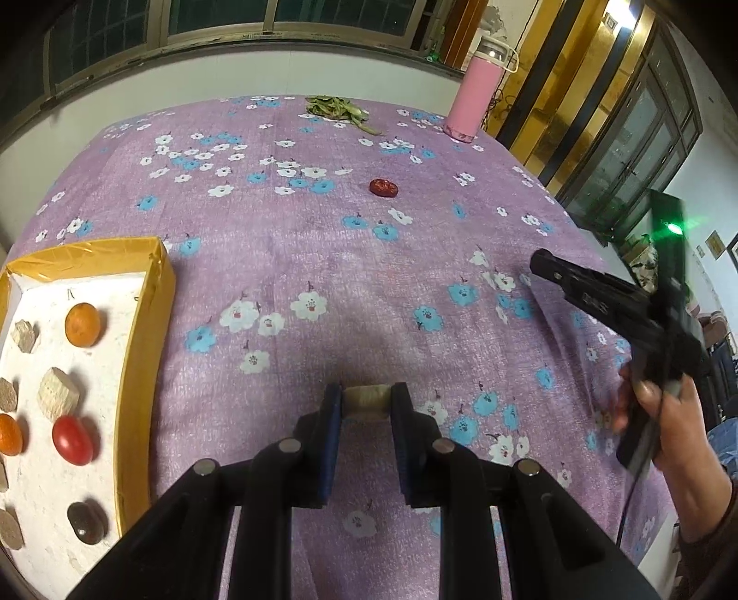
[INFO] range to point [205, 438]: 0.13m
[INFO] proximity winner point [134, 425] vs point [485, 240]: point [134, 425]
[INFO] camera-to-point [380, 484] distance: 0.14m
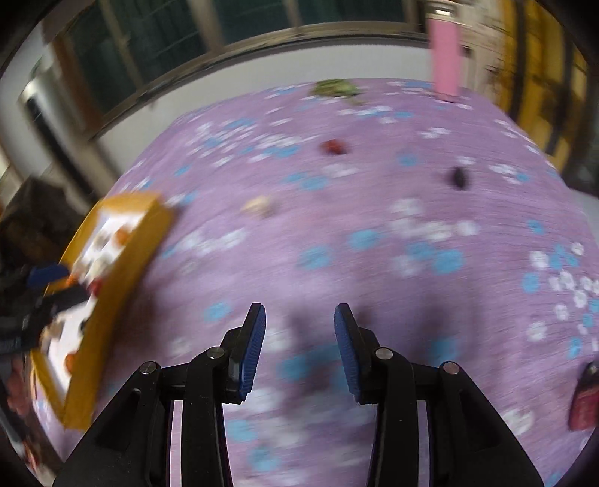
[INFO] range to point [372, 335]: 0.09m
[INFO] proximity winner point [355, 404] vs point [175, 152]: point [355, 404]
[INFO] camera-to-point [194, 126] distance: 0.43m
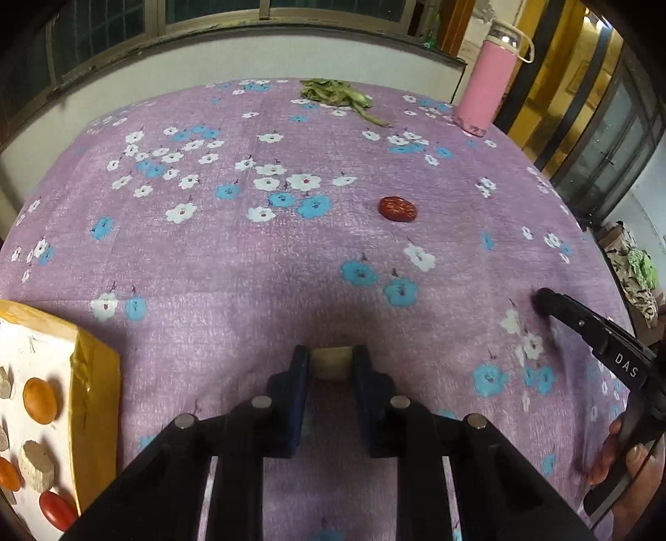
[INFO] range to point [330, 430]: 0.11m
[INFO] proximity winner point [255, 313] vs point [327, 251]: point [255, 313]
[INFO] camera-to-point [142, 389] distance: 0.10m
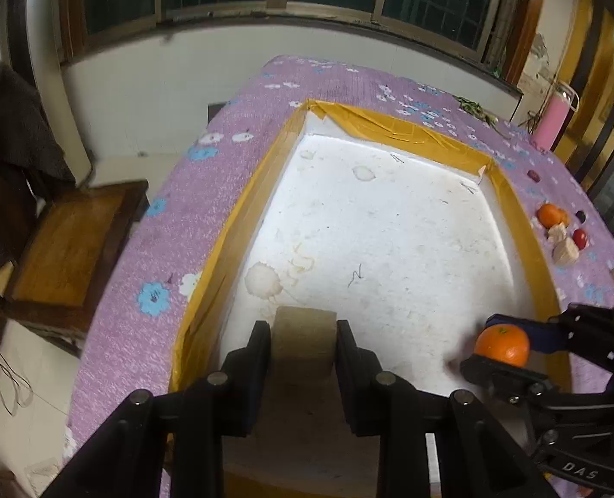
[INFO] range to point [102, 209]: 0.51m
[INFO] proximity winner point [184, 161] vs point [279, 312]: point [279, 312]
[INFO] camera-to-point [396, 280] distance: 0.16m
